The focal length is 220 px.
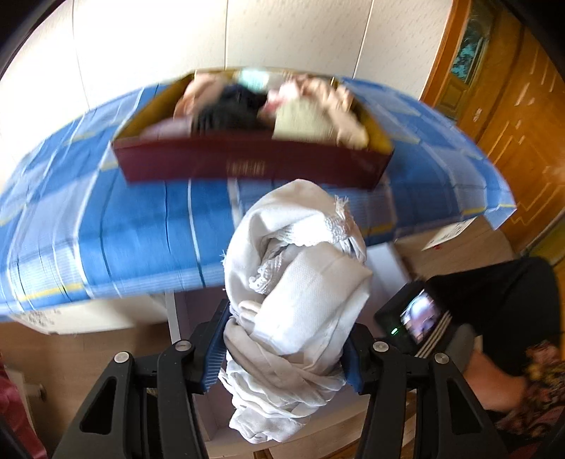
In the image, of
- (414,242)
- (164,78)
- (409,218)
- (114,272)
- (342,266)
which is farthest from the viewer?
(414,242)

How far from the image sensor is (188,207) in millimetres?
189

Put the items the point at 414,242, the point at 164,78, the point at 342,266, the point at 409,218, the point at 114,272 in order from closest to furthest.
1. the point at 342,266
2. the point at 114,272
3. the point at 409,218
4. the point at 164,78
5. the point at 414,242

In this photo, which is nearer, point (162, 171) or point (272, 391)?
point (272, 391)

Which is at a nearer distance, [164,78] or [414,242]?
[164,78]

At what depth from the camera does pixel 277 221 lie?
0.087 meters

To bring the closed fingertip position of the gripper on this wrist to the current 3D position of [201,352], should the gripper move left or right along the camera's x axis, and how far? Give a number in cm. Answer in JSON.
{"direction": "left", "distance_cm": 3.1}

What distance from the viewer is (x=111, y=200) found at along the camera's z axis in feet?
0.596

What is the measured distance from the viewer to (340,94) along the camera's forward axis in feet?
0.791

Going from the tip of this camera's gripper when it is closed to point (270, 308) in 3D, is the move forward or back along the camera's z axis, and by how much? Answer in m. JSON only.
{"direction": "back", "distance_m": 0.050}

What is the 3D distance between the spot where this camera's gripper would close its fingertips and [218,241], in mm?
92

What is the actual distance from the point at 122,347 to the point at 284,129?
675 mm

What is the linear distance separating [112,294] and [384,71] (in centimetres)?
91.6

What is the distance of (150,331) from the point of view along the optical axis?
19.55 inches

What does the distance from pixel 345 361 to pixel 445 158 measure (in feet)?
1.442

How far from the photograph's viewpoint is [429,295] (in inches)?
8.36

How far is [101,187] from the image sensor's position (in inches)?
7.47

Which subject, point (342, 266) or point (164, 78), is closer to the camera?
point (342, 266)

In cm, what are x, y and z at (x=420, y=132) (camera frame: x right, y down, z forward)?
(31.2, -25.0, 36.3)

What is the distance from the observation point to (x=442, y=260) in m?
0.693

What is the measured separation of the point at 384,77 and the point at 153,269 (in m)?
0.861

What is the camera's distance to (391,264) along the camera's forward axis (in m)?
0.500

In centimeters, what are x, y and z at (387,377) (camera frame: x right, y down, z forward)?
(3.6, 4.5, 5.6)

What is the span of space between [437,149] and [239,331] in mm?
482

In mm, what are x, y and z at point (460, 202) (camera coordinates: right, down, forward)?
(319, -73, 282)

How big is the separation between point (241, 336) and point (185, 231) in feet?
0.434

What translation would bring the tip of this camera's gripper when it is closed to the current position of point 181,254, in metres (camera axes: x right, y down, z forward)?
(-0.092, -0.025, 0.055)
